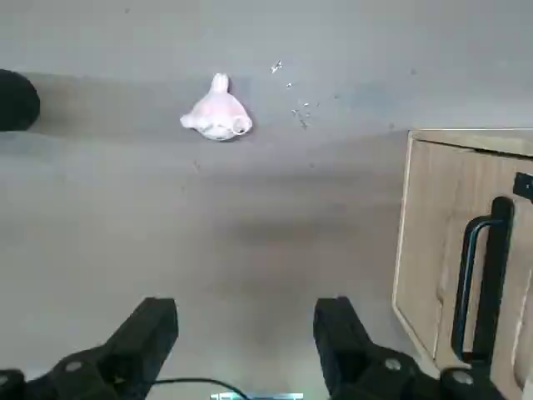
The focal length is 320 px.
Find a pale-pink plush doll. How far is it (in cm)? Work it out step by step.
Pixel: (219, 117)
Edges: (202, 98), (245, 133)
Size in the image = sqrt((245 - 202)^2 + (133 - 98)^2) = 55 px
Real size: about 8.3 cm
Depth = focal length * real size / size in the image = 320 * 8.3 / 55 = 48.3 cm
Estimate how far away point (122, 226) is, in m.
0.59
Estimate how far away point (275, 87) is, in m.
0.53
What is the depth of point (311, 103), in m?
0.53
